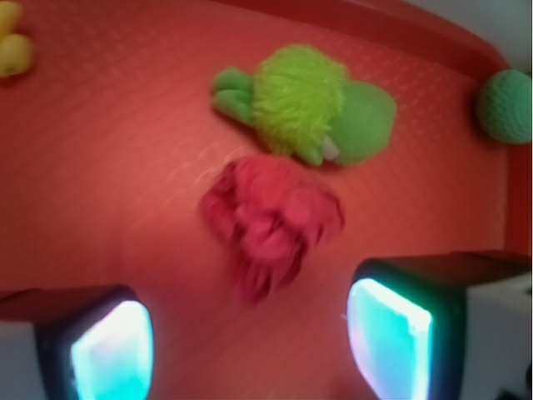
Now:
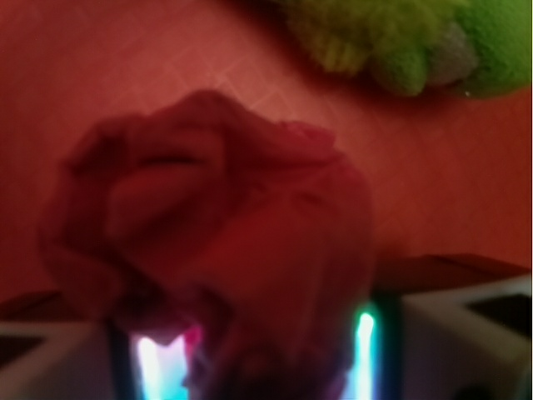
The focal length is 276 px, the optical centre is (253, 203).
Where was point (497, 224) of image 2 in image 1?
[383, 228]
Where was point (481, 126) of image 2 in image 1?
[366, 175]
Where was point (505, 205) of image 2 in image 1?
[388, 217]
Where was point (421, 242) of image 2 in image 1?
[336, 238]
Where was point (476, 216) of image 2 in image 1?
[368, 223]
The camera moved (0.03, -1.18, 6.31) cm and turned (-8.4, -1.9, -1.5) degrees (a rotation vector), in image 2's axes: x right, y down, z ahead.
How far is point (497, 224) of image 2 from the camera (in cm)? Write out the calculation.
Same point in image 1: (383, 228)
Lens distortion: too large to triangulate
Depth by eye ≈ 7.4 cm
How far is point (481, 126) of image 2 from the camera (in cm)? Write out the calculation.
Same point in image 1: (366, 175)
Lens distortion: too large to triangulate
Depth by eye ≈ 7.0 cm
